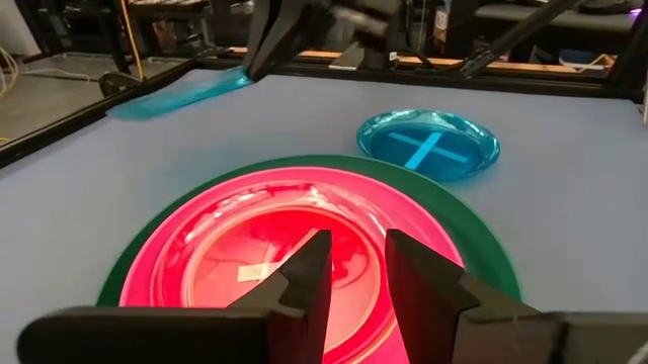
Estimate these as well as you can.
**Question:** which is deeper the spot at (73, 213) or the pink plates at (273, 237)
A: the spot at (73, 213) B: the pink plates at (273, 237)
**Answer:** A: the spot at (73, 213)

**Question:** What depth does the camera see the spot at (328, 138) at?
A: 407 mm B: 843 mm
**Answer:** A: 407 mm

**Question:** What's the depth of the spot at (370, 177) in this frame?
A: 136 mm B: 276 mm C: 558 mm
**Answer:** B: 276 mm

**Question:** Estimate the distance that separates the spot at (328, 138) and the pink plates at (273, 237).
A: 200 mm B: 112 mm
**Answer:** A: 200 mm

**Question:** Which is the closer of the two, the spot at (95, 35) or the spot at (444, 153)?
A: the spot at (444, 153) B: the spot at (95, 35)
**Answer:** A: the spot at (444, 153)

